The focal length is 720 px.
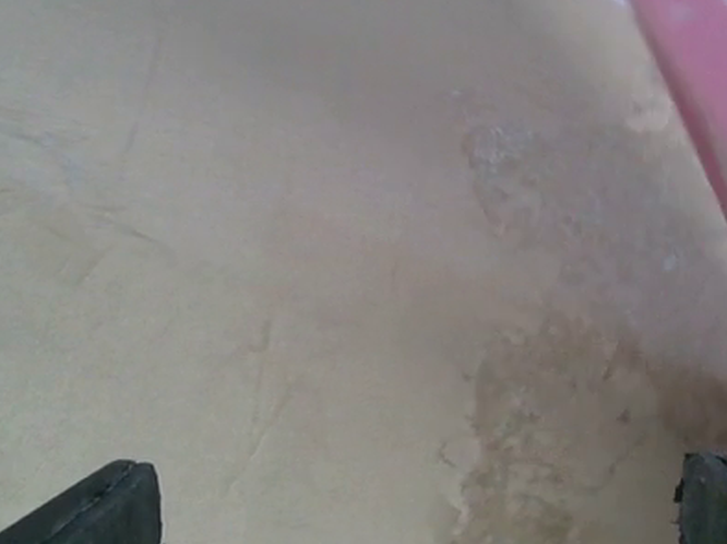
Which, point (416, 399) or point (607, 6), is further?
point (607, 6)

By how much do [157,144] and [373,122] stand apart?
0.119m

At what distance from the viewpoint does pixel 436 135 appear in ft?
1.372

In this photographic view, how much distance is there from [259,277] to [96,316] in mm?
75

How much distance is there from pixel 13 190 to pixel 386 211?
179mm

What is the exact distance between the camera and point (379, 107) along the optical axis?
405 mm

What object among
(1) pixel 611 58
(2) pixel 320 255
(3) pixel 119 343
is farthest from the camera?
(1) pixel 611 58

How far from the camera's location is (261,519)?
0.328 m

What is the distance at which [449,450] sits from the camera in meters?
0.375

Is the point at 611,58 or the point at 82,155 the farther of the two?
the point at 611,58

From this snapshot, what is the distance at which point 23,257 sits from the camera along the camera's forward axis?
1.014 feet

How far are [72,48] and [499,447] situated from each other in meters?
0.290

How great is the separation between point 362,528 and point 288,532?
0.037m

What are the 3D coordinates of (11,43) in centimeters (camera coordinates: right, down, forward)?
(-15.6, -10.2, 32.6)

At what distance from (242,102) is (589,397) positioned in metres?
0.260

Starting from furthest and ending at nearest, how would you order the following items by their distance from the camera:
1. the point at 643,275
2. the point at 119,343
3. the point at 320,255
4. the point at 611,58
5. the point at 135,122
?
the point at 611,58 > the point at 643,275 > the point at 320,255 > the point at 135,122 > the point at 119,343

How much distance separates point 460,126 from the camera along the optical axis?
16.83 inches

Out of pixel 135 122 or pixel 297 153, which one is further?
pixel 297 153

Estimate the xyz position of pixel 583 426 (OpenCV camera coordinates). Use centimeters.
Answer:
(12.8, 9.0, 41.4)

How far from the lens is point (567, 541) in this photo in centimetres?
39.2

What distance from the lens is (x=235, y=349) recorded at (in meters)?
0.340

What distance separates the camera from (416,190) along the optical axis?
1.322ft

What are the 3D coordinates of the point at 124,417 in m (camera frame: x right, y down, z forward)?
(-0.100, 0.061, 0.313)
